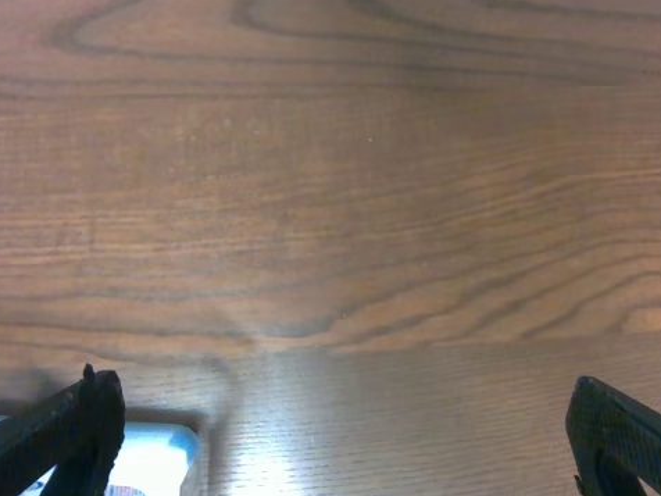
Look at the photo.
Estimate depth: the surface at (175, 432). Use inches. The camera is 12.2 in from the surface at (175, 432).
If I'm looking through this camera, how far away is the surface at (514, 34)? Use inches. 13.5 in or so.
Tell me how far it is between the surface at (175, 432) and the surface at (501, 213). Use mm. That's roughly 281 mm.
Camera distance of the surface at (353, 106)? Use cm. Roughly 33.9 cm from the viewpoint.
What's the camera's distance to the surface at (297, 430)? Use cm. Its depth is about 32.8 cm.
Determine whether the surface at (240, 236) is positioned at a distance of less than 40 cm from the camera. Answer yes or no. Yes.
